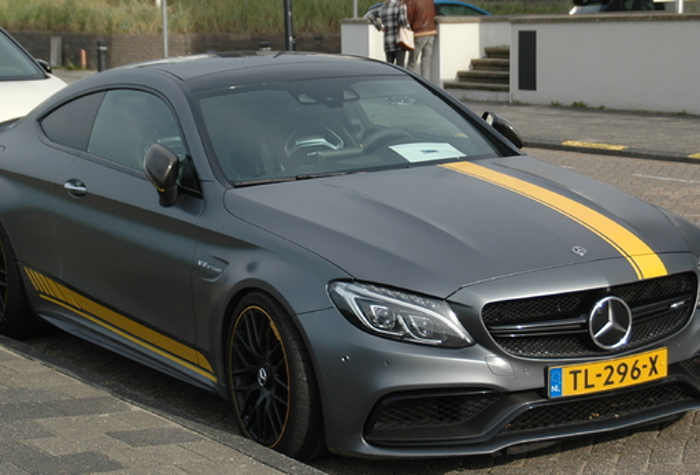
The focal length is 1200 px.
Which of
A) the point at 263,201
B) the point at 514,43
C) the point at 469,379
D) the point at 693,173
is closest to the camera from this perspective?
the point at 469,379

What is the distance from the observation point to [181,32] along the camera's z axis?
2913 cm

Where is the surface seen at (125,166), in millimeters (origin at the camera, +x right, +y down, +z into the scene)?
(-1064, -337, 5688)

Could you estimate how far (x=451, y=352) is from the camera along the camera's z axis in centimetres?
413

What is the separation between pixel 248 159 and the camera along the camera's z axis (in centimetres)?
526

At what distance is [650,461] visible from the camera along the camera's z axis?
450cm

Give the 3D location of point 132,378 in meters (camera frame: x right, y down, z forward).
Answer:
(-1.09, 0.71, 6.00)

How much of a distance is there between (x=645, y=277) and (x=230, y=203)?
1.70 metres

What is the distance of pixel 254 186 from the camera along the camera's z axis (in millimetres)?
5078

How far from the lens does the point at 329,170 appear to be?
17.4 ft

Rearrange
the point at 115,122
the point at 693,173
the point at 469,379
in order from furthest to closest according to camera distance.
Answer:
1. the point at 693,173
2. the point at 115,122
3. the point at 469,379

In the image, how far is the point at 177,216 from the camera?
514cm

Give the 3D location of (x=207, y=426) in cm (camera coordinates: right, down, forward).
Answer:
(-55, 73, 465)

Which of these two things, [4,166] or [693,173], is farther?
[693,173]

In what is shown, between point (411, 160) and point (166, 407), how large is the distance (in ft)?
5.24

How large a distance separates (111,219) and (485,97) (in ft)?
54.9

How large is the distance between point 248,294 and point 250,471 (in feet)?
2.53

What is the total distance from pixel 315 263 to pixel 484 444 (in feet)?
2.91

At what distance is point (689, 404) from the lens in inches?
180

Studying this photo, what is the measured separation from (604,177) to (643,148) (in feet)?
7.26

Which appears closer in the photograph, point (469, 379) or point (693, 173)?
point (469, 379)

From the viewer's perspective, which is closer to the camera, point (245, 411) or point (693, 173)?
point (245, 411)

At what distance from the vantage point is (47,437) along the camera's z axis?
446 centimetres
